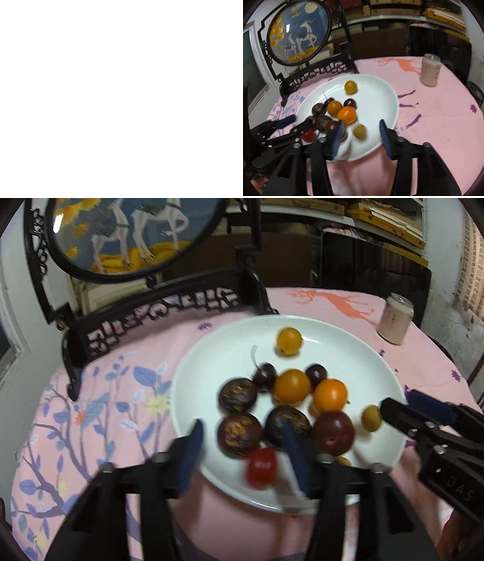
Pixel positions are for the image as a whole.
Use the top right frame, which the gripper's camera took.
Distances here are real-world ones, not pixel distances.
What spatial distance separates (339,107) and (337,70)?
236 millimetres

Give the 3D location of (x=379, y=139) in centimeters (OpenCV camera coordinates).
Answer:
(2.7, 6.4, 13.5)

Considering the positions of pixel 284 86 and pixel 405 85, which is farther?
pixel 284 86

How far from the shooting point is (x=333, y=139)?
8.2 cm

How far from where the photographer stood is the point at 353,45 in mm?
931

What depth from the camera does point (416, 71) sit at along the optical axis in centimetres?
30.7

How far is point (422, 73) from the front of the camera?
0.232 metres

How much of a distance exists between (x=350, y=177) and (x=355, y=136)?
0.078 meters

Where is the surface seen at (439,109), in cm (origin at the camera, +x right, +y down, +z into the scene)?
(18.7, 2.7, 16.6)

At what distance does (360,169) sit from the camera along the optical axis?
123mm

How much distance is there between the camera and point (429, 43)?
0.633 metres

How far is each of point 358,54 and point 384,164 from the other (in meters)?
1.065

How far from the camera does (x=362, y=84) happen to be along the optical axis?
0.276 meters

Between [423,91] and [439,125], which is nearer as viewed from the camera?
[439,125]

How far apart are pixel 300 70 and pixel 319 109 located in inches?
9.86

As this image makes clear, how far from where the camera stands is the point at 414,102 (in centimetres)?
20.2

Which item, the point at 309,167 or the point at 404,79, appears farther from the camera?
the point at 404,79
